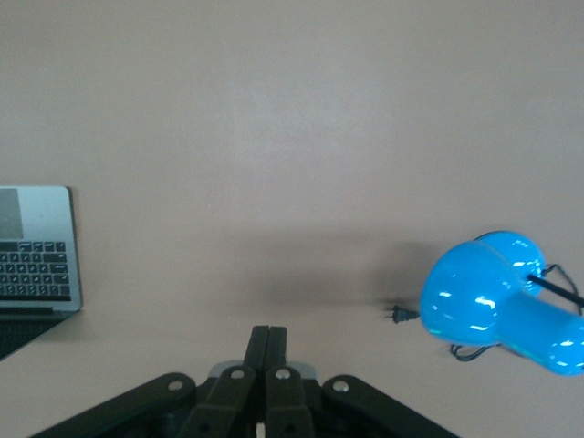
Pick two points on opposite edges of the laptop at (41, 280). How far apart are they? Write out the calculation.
Real size ≈ 23.0 cm
Endpoints: (41, 186), (41, 333)
Apparent size = 333 - 186 = 147 px
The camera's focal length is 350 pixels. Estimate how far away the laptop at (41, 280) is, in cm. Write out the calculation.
Depth = focal length × real size / apparent size = 350 × 23.0 / 147 = 54.8 cm
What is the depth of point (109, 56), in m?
0.538
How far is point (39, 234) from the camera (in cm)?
57.6
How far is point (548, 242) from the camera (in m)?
0.562
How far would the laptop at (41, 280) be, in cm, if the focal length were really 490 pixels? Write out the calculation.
Depth = focal length × real size / apparent size = 490 × 23.0 / 147 = 76.7 cm
